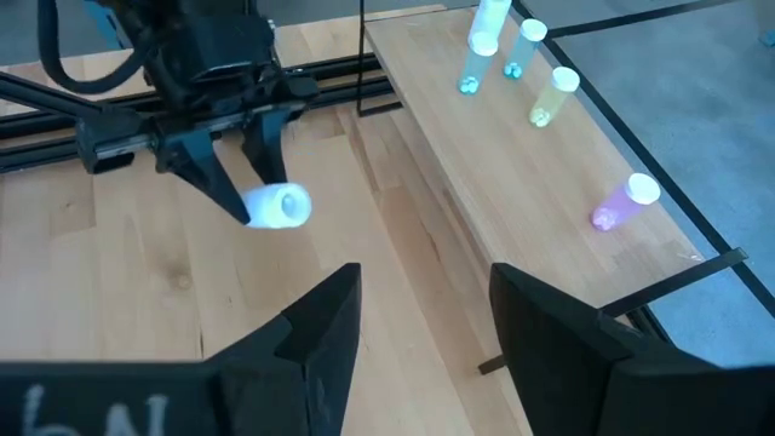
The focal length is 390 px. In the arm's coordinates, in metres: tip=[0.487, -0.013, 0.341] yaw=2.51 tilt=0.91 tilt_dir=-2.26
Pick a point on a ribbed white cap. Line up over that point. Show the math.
Ribbed white cap: at (642, 188)
Spot straight below the gripper: (369, 402)
Error right in the image ~ 0.208 m
Error up in the image ~ 0.140 m
Image right, in the arm's axes = (cos(yaw), sin(yaw)) = (cos(2.51), sin(2.51)) = (-0.807, 0.590)
Image up, in the arm's axes = (-sin(yaw), cos(yaw)) = (-0.590, -0.807)
Move = error right * image right + error up * image up = 0.208 * (-0.807, 0.590) + 0.140 * (-0.590, -0.807) = (-0.250, 0.010) m
Goal = tip + move = (0.487, -0.013) + (-0.250, 0.010) = (0.237, -0.003) m
Length of the move = sqrt((-0.250)**2 + 0.010**2) = 0.250 m
Lined up before moving (within 0.02 m)? 0.250 >= 0.02, so no
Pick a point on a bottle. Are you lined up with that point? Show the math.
Bottle: at (563, 85)
Spot straight below the gripper: (369, 402)
Error right in the image ~ 0.168 m
Error up in the image ~ 0.254 m
Image right, in the arm's axes = (cos(yaw), sin(yaw)) = (cos(2.51), sin(2.51)) = (-0.807, 0.590)
Image up, in the arm's axes = (-sin(yaw), cos(yaw)) = (-0.590, -0.807)
Move = error right * image right + error up * image up = 0.168 * (-0.807, 0.590) + 0.254 * (-0.590, -0.807) = (-0.285, -0.106) m
Goal = tip + move = (0.487, -0.013) + (-0.285, -0.106) = (0.202, -0.119) m
Length of the move = sqrt((-0.285)**2 + (-0.106)**2) = 0.304 m
Lined up (within 0.02 m)? 0.304 >= 0.02, so no
